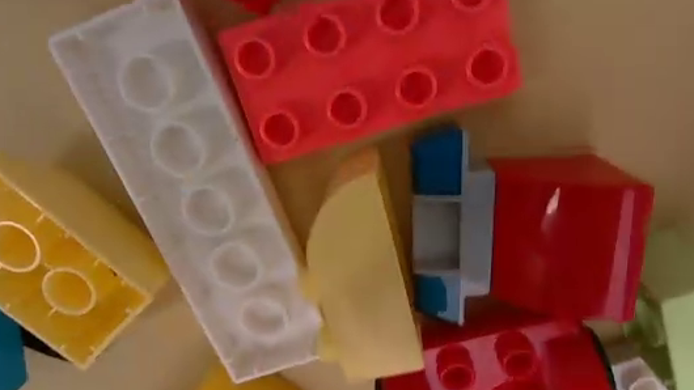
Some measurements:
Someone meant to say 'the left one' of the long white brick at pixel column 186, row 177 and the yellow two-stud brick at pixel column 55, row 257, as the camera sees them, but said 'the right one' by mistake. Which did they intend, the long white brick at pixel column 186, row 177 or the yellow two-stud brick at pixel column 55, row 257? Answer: the yellow two-stud brick
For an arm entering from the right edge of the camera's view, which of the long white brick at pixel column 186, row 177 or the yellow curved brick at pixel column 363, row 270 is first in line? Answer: the yellow curved brick
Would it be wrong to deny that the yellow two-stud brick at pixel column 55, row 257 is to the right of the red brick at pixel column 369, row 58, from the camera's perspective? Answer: no
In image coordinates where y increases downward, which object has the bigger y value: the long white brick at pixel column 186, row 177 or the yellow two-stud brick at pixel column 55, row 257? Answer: the yellow two-stud brick
